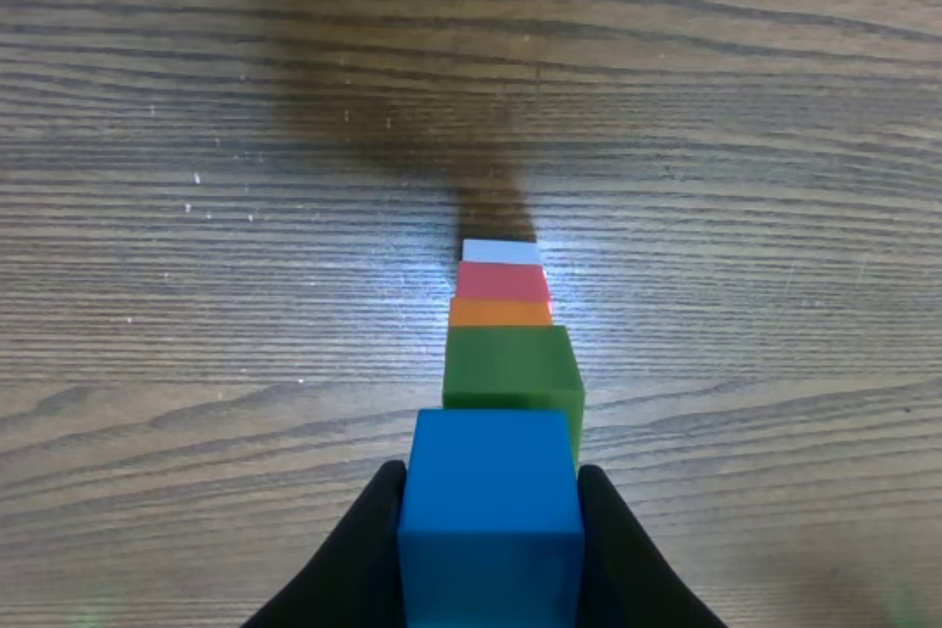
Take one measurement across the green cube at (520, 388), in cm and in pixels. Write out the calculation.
True size ≈ 2.7 cm
Edge pixels: (443, 384), (583, 393)
Apparent size = √((583 - 443)² + (393 - 384)²) = 140 px
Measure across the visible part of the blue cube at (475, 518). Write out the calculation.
True size ≈ 2.5 cm
Edge pixels: (401, 518), (580, 518)
Apparent size = 580 - 401 = 179 px
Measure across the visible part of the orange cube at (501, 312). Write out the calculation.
True size ≈ 2.4 cm
Edge pixels: (450, 312), (548, 312)
Apparent size = 548 - 450 = 98 px
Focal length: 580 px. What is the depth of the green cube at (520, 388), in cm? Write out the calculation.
Distance from the camera = focal length × true size / apparent size = 580 × 2.7 / 140 = 11.2 cm
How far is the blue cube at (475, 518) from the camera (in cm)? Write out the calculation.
Distance from the camera = focal length × true size / apparent size = 580 × 2.5 / 179 = 8.1 cm
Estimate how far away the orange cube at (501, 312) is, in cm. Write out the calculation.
Distance from the camera = focal length × true size / apparent size = 580 × 2.4 / 98 = 14.2 cm
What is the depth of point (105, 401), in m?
0.222
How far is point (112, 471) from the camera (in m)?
0.237
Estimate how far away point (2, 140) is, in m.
0.180
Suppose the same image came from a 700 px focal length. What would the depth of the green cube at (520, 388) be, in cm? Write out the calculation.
Distance from the camera = focal length × true size / apparent size = 700 × 2.7 / 140 = 13.5 cm
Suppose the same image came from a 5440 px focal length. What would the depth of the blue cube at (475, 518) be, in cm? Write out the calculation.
Distance from the camera = focal length × true size / apparent size = 5440 × 2.5 / 179 = 76.0 cm
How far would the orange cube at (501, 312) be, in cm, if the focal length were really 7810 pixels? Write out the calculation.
Distance from the camera = focal length × true size / apparent size = 7810 × 2.4 / 98 = 191.3 cm
